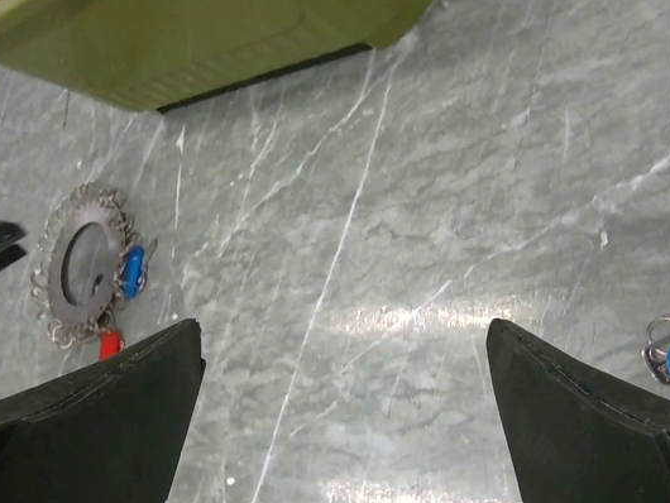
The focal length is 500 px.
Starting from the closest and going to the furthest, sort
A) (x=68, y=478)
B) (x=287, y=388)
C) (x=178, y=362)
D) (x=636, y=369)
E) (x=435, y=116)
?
(x=68, y=478) → (x=178, y=362) → (x=636, y=369) → (x=435, y=116) → (x=287, y=388)

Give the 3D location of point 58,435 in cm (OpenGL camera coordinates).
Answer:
(-4.5, -3.0, -8.1)

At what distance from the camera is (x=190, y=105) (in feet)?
1.530

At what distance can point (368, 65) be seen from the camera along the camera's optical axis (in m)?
0.351

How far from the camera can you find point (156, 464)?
117 millimetres

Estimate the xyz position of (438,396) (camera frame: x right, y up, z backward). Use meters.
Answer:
(0.058, -0.082, -0.275)

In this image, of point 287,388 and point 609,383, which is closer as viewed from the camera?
point 609,383

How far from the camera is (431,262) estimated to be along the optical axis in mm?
293

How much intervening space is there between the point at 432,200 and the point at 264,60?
6.49 inches

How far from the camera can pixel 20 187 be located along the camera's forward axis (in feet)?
2.119

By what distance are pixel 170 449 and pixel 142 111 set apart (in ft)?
1.499

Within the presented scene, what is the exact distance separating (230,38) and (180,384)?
26.8 centimetres

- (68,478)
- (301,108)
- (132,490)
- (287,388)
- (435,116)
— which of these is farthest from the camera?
(301,108)

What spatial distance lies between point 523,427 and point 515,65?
0.775 ft

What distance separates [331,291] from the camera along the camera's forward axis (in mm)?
332

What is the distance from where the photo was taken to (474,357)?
0.267m

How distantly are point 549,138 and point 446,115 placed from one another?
0.217ft

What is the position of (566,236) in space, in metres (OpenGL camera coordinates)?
(0.120, 0.008, -0.251)

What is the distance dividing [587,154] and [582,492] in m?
0.212

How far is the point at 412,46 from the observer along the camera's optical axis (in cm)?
33.2

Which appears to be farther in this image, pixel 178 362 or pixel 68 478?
pixel 178 362

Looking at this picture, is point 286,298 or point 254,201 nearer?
point 286,298

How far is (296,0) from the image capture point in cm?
29.1
